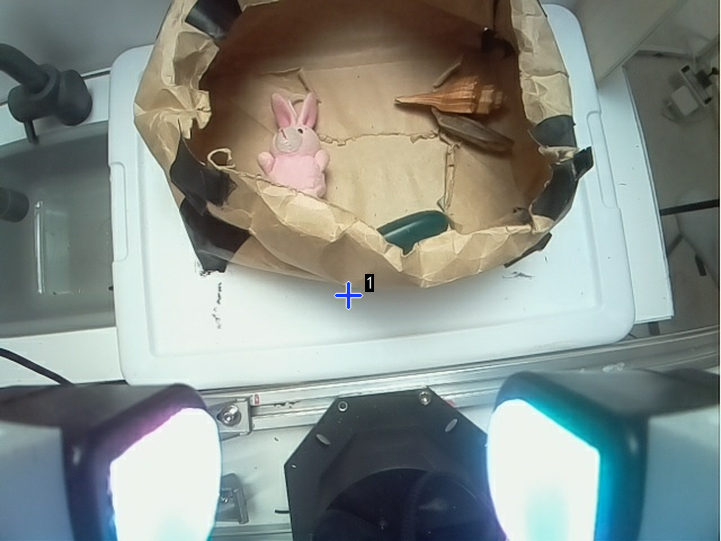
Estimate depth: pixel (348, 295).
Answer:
approx. 284 millimetres
